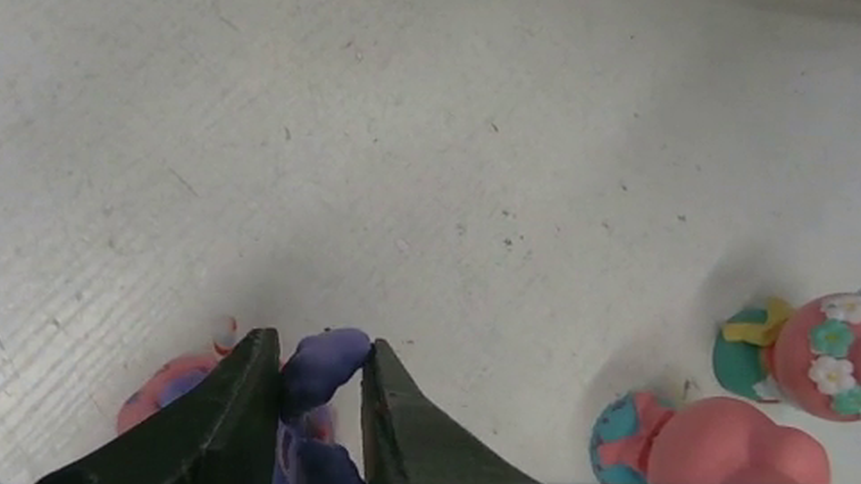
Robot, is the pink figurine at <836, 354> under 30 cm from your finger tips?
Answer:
yes
